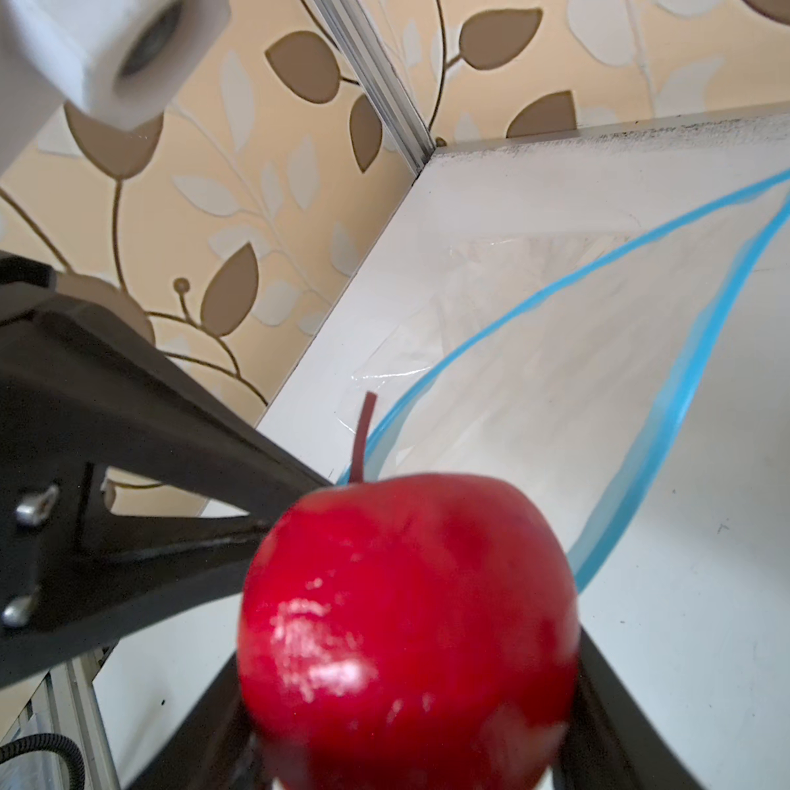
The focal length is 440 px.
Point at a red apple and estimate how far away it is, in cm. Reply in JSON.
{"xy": [411, 629], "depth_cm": 6.0}
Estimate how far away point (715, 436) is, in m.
0.27
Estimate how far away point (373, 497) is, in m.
0.07
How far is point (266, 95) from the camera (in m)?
0.51
